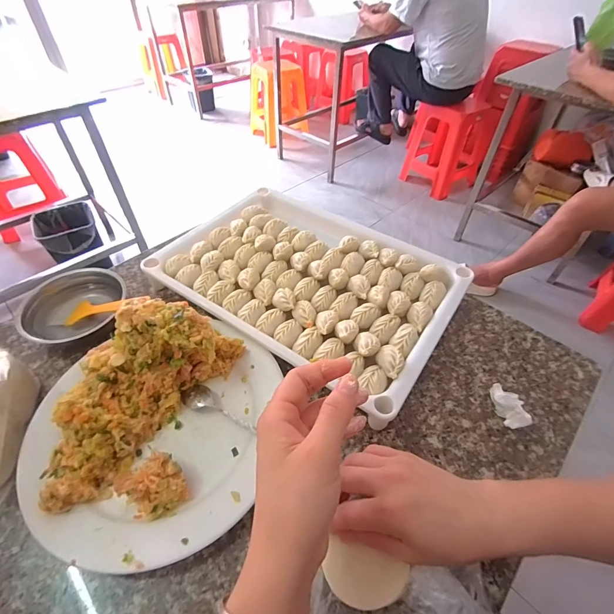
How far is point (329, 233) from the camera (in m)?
0.456
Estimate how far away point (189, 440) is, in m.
0.275
